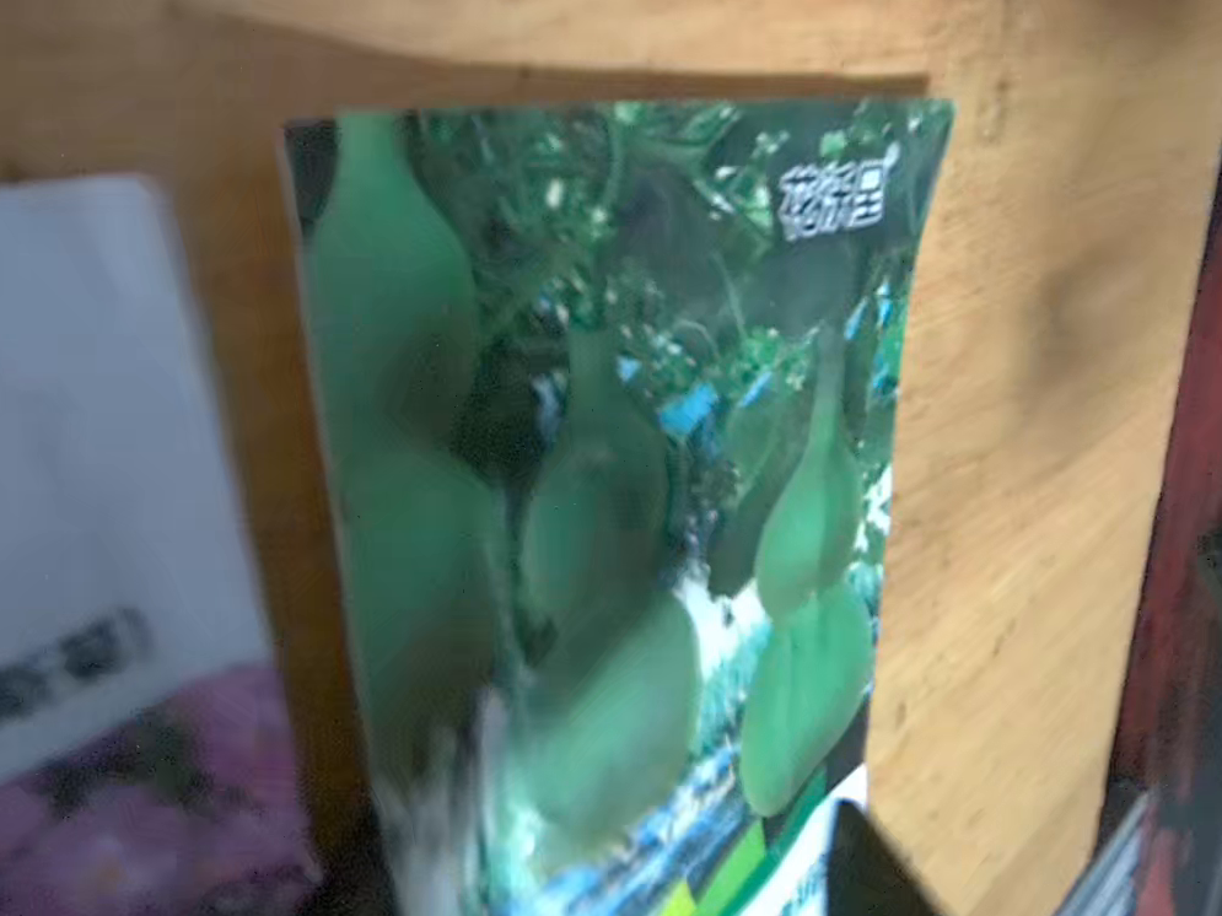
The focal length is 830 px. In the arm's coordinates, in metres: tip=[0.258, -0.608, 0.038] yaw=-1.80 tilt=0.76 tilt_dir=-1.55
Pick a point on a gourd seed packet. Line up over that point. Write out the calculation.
Gourd seed packet: pixel (617, 458)
Spot straight below the gripper: (536, 783)
Error right in the picture ≈ 0.013 m
Error up in the picture ≈ 0.037 m
Picture right, in the arm's axes = (cos(yaw), sin(yaw)) = (cos(-1.80), sin(-1.80)) = (-0.227, -0.974)
Picture up, in the arm's axes = (-sin(yaw), cos(yaw)) = (0.974, -0.227)
Move = error right × picture right + error up × picture up = 0.013 × (-0.227, -0.974) + 0.037 × (0.974, -0.227) = (0.033, -0.021) m
New position = tip + move = (0.258, -0.608) + (0.033, -0.021) = (0.291, -0.629) m
Length of the move = √(0.033² + (-0.021)²) = 0.039 m
Lined up already (within 0.02 m)? 0.039 ≥ 0.02, so no
